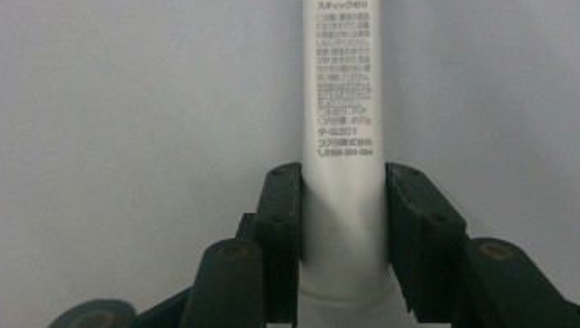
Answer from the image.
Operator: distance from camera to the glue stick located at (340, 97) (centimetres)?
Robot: The glue stick located at (340, 97) lies at roughly 8.6 centimetres from the camera.
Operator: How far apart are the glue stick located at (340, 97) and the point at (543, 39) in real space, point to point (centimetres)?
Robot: Straight-line distance, the glue stick located at (340, 97) to the point at (543, 39): 7.0 centimetres.
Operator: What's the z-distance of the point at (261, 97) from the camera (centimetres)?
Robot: The point at (261, 97) appears at a camera distance of 11.3 centimetres.
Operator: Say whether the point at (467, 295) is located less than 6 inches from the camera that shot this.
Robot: yes
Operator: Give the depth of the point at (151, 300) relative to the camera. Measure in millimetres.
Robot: The z-distance from the camera to the point at (151, 300) is 116 millimetres.
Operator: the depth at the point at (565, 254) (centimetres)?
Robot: From the lens, the point at (565, 254) is about 10.7 centimetres away.
